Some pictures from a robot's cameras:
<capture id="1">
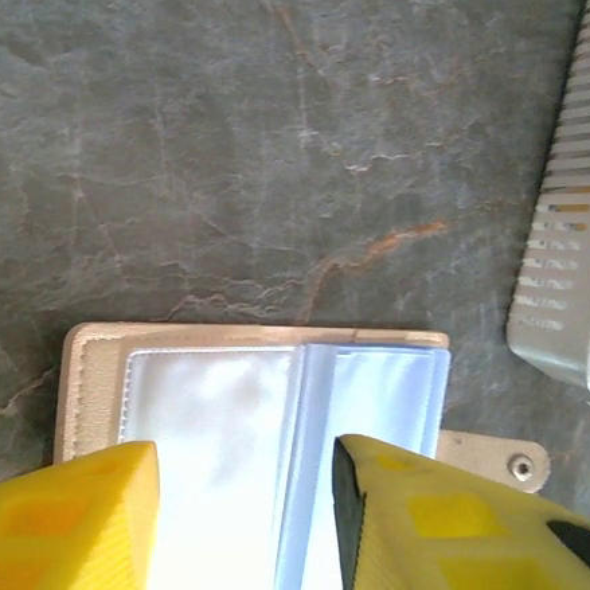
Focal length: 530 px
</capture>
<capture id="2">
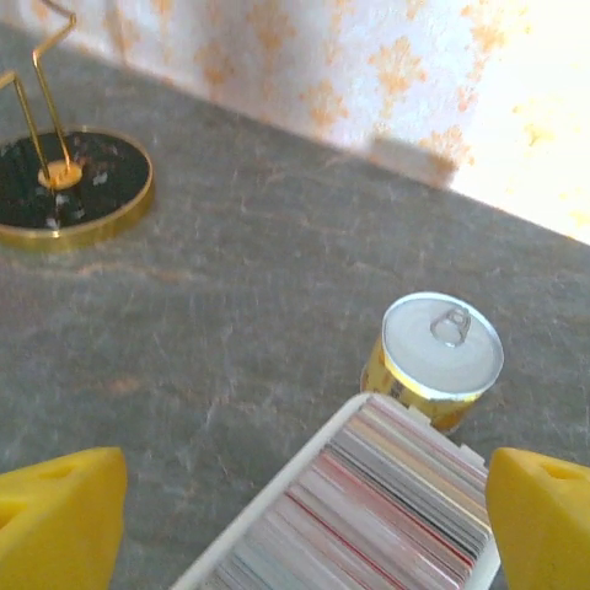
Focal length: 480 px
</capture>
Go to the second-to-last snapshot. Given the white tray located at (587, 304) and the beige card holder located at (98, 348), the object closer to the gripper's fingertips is the beige card holder.
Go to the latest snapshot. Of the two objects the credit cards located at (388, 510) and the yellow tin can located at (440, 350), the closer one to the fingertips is the credit cards.
